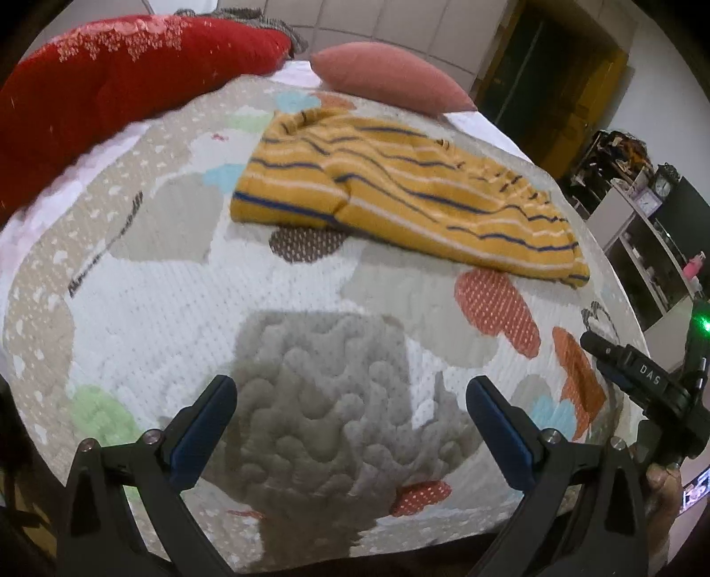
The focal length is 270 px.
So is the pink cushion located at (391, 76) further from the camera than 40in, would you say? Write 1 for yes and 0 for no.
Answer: 0
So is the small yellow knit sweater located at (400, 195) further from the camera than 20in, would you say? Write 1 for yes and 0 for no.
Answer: 0
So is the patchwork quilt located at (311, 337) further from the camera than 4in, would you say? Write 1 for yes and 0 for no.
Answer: 1
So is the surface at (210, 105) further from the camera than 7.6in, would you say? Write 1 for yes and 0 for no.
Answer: 1
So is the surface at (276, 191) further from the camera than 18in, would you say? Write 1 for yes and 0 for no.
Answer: 0
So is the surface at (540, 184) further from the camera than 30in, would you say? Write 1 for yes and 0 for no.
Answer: 0
